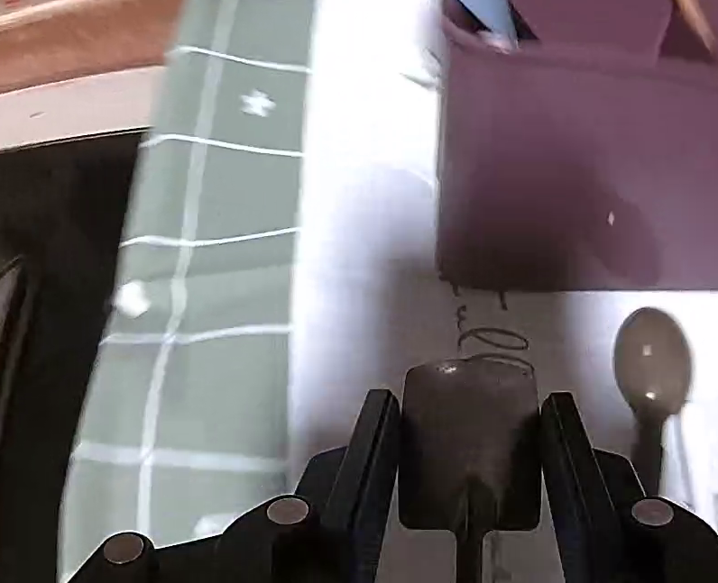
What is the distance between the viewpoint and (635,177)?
0.505ft

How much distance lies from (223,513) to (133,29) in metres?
0.280

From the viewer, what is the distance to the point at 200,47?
10.00 inches

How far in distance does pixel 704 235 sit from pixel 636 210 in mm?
35

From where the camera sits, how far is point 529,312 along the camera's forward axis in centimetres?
20.8

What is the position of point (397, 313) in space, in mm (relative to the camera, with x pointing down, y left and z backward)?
(8, -14, -211)

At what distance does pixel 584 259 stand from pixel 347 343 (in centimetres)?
9.2

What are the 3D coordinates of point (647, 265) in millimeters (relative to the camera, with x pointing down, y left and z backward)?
(-9, -108, -189)

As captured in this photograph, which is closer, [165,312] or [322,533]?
[322,533]

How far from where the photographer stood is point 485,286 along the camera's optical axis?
8.24 inches

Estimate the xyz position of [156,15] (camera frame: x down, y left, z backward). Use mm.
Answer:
(-162, 130, -292)

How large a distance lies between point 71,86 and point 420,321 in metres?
0.286

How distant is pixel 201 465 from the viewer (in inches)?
7.00

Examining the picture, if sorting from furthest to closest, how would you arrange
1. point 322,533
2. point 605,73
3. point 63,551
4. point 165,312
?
point 165,312
point 63,551
point 605,73
point 322,533

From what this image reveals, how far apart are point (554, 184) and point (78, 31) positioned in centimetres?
30.9

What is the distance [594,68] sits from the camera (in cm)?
12.5

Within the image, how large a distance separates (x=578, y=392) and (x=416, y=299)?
2.79 inches

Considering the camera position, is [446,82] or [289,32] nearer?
[446,82]

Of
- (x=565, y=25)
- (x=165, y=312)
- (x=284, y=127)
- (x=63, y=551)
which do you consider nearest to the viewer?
(x=63, y=551)

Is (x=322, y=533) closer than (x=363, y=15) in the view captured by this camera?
Yes

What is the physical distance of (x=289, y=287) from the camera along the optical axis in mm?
215

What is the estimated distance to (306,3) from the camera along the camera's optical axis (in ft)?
0.888

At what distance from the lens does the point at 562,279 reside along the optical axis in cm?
20.0
